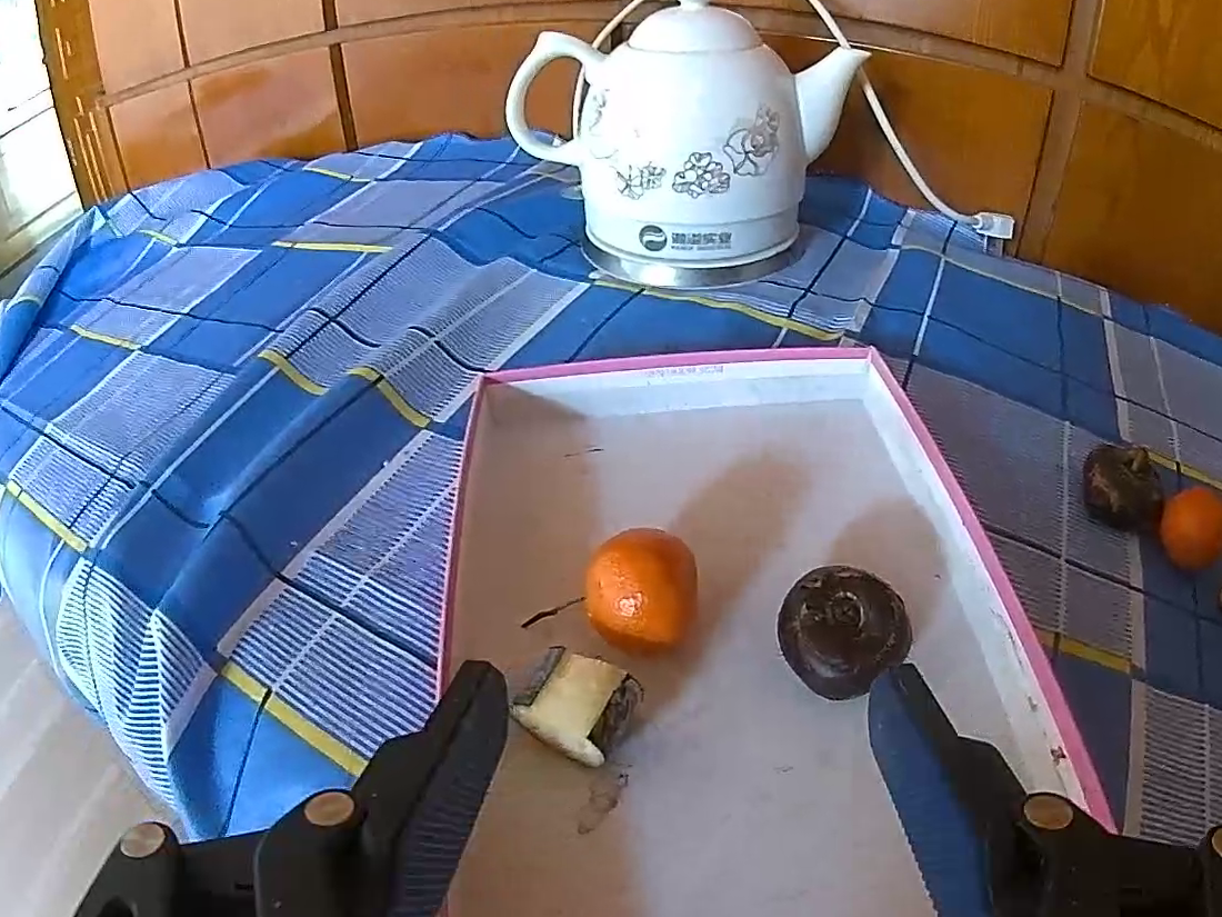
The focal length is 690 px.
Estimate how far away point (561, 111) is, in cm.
59.2
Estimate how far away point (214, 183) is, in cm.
60.9
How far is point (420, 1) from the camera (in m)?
0.537
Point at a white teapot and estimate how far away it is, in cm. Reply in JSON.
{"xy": [693, 145], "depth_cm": 35.7}
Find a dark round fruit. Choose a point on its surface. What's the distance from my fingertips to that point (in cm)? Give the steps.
Where the fingertips would meet: pixel (684, 670), depth ≈ 13.1 cm
Dark round fruit: pixel (842, 621), depth ≈ 21.4 cm
Ahead = object depth - fingertip depth = 21.4 - 13.1 = 8.3 cm
Right of the fingertips ≈ 5.1 cm
Down from the fingertips ≈ 0.7 cm
Total distance = sqrt(ahead^2 + right^2 + down^2) = sqrt(8.3^2 + 5.1^2 + 0.7^2) = 9.8 cm
